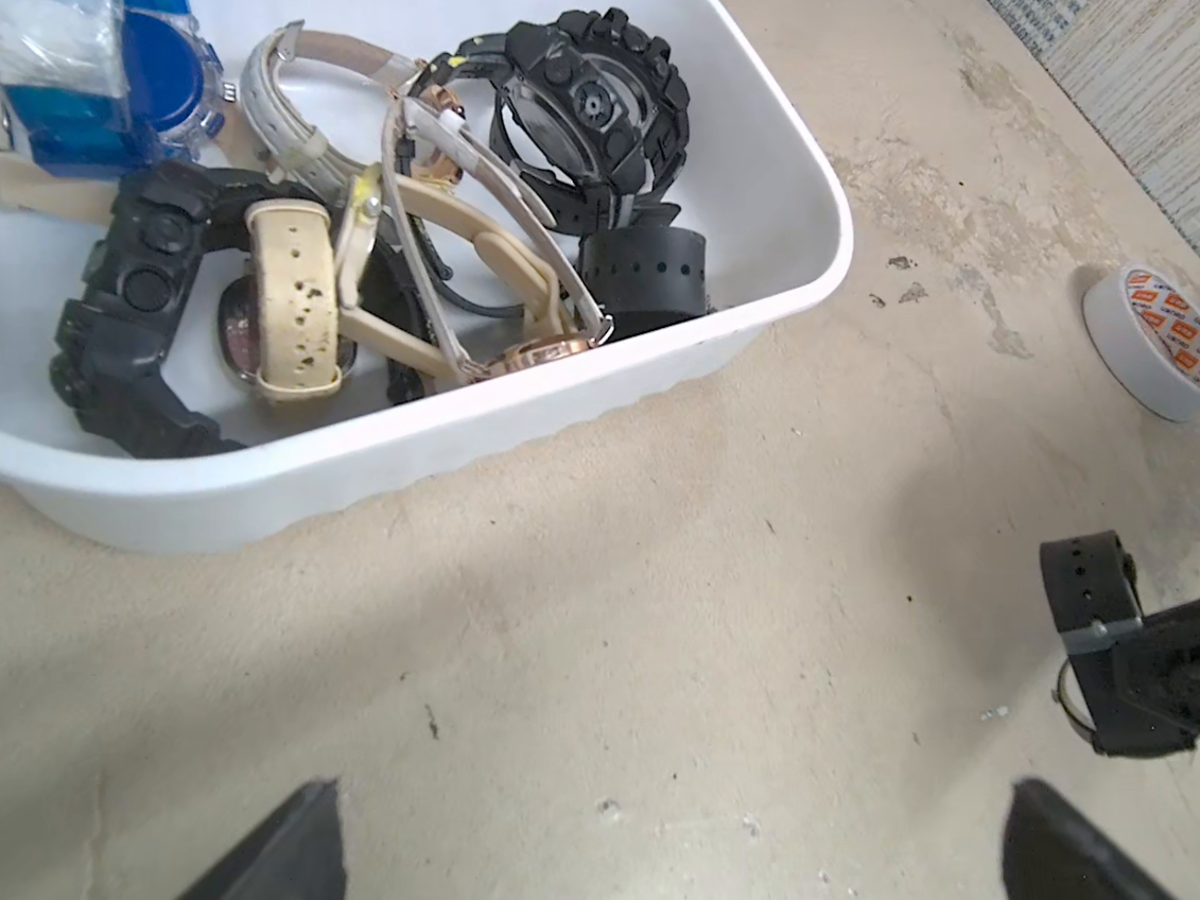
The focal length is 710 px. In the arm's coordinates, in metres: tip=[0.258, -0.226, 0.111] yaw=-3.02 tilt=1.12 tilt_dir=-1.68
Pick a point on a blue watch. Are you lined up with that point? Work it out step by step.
Blue watch: pixel (100, 61)
Going straight down, the gripper lands at: (507, 861)
Offset right in the image ≈ -0.114 m
Offset up in the image ≈ 0.118 m
Image right, in the arm's axes = (cos(yaw), sin(yaw)) = (cos(-3.02), sin(-3.02)) = (-0.993, -0.121)
Image up, in the arm's axes = (-sin(yaw), cos(yaw)) = (0.121, -0.993)
Move = offset right × image right + offset up × image up = -0.114 × (-0.993, -0.121) + 0.118 × (0.121, -0.993) = (0.127, -0.103) m
New position = tip + move = (0.258, -0.226) + (0.127, -0.103) = (0.385, -0.329) m
Distance to move = √(0.127² + (-0.103)²) = 0.164 m
Lined up (within 0.02 m)? 0.164 ≥ 0.02, so no
